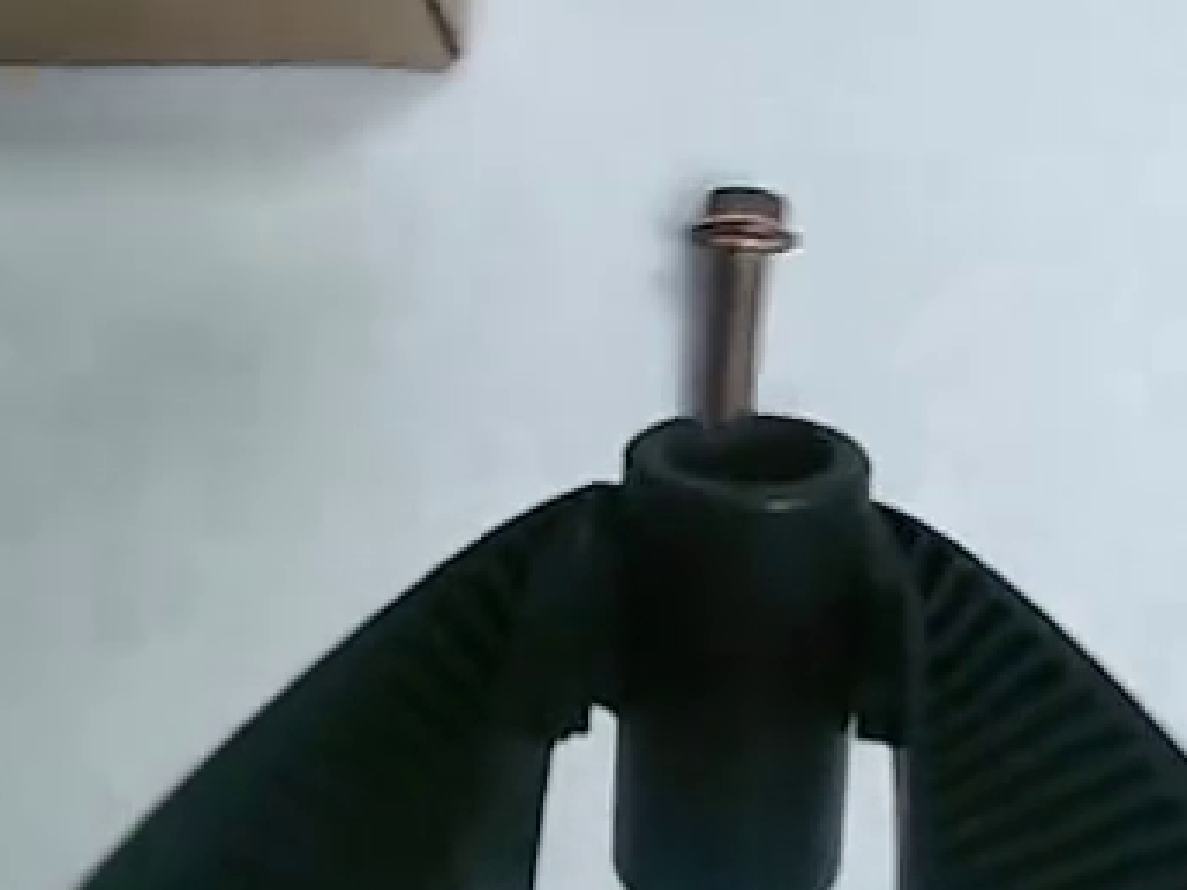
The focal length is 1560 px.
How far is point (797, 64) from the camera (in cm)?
29.0
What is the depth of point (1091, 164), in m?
0.284
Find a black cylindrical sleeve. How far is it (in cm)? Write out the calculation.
Pixel: (742, 670)
Opposite edges: (622, 670), (857, 673)
Apparent size = sqrt((857 - 622)^2 + (673 - 670)^2) = 235 px
Physical size ≈ 1.9 cm
Depth = focal length * physical size / apparent size = 1560 * 1.9 / 235 = 12.6 cm
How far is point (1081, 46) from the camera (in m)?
0.289
